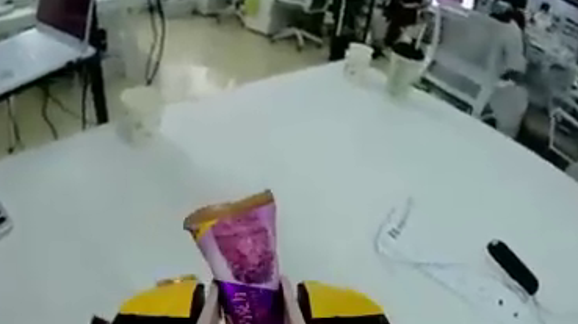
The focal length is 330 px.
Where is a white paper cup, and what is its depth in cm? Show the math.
Pixel: (140, 118)
Opposite edges: (140, 86), (140, 141)
Size in the image = 141 - 86 = 55 px
Physical size ≈ 9.3 cm
Depth = focal length × physical size / size in the image = 330 × 9.3 / 55 = 55.8 cm
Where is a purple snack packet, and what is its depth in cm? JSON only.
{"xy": [234, 234], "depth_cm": 12.6}
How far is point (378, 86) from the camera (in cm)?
88.4
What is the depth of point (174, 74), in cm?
276.2
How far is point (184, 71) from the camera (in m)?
2.853
